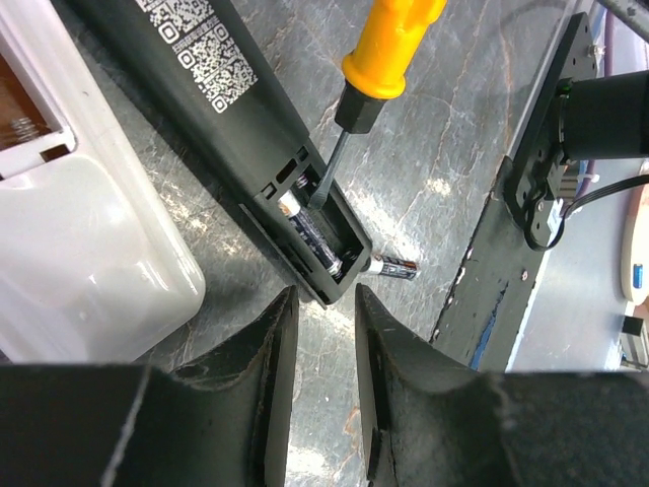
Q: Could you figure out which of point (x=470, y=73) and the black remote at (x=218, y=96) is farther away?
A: Probably point (x=470, y=73).
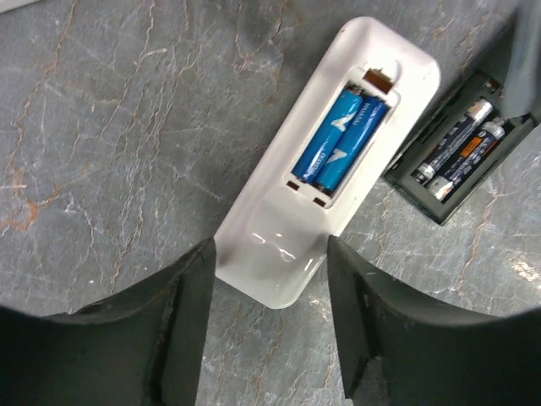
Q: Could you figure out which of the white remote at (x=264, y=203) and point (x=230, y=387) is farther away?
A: Probably point (x=230, y=387).
